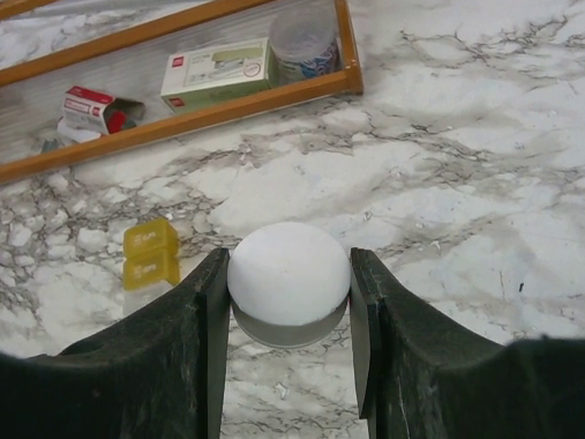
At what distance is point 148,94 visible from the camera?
0.51 meters

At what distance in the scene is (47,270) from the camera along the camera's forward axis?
1.443 ft

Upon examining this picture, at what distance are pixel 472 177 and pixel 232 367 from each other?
231 millimetres

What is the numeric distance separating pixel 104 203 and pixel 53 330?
12.5cm

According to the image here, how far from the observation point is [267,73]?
1.368ft

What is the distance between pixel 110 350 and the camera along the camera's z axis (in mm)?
73

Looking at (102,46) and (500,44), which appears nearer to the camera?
(500,44)

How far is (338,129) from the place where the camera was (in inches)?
16.04

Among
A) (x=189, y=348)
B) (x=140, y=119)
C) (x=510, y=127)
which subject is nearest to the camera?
(x=189, y=348)

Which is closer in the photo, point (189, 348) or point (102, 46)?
point (189, 348)

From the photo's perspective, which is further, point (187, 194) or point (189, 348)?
point (187, 194)

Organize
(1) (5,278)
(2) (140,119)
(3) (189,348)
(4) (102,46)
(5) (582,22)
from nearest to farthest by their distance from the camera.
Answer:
(3) (189,348)
(5) (582,22)
(1) (5,278)
(2) (140,119)
(4) (102,46)

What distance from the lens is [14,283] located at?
0.45 m

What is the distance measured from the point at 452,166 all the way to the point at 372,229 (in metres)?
0.08

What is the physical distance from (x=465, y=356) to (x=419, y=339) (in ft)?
0.04

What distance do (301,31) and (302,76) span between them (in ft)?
0.13

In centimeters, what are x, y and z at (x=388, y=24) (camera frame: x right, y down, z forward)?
(9.8, -19.9, 45.1)

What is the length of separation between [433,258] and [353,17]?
0.936ft

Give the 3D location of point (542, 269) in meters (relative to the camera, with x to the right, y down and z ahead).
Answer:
(0.169, 0.034, 0.298)

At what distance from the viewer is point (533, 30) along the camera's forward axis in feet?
1.28

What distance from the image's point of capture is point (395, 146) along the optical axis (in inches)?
14.99

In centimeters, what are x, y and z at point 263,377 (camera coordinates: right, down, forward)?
(-2.0, 11.2, 32.8)

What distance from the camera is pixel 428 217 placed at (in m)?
0.34
